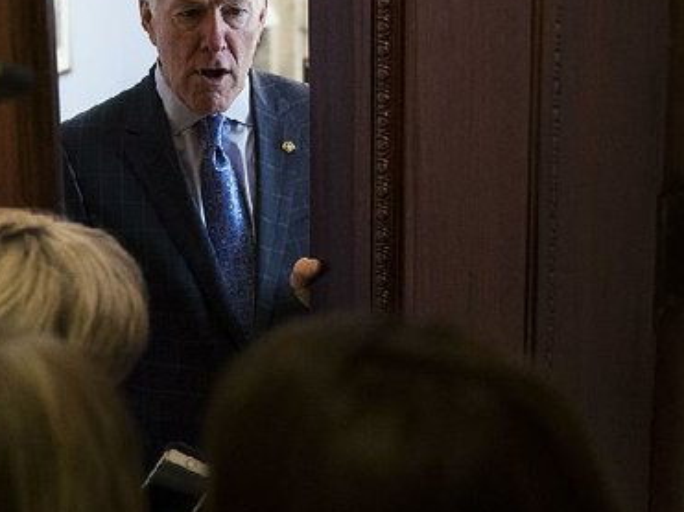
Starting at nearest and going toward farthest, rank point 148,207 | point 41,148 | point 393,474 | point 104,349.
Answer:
1. point 393,474
2. point 104,349
3. point 41,148
4. point 148,207

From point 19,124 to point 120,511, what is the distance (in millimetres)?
812

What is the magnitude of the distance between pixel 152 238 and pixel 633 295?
78cm

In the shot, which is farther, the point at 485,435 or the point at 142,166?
the point at 142,166

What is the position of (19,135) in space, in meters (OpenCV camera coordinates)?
(-0.32, -0.12, 1.46)

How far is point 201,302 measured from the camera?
2.04 meters

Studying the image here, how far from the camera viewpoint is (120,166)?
2.10m

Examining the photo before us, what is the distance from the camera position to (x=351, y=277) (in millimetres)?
1738

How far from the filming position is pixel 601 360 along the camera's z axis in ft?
5.11

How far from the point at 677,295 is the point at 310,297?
0.64m

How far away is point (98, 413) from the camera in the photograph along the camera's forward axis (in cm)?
72

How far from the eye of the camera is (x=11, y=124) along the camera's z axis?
145cm

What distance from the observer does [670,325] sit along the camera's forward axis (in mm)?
1506

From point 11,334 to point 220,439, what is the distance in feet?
0.45

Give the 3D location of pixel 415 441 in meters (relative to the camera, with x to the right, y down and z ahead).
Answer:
(0.03, 0.08, 0.63)

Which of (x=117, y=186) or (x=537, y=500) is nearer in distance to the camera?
(x=537, y=500)

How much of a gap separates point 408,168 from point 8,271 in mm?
649

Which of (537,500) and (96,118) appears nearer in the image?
(537,500)

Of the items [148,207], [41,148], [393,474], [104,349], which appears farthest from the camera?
[148,207]

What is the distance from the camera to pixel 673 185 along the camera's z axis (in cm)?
146

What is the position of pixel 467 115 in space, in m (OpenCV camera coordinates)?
(0.13, -0.15, 1.58)

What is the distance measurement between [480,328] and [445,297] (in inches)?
2.1

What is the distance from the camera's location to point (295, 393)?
0.66 metres
